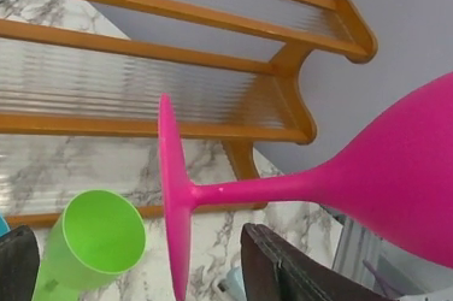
- would 20 inches of forward travel leave the gripper short of the green cup at (x=96, y=241)
- No.
- Which way, and how far, should the hand shift sideways to be centered on the green cup at (x=96, y=241) (inches)?
- Left by 2.3 inches.
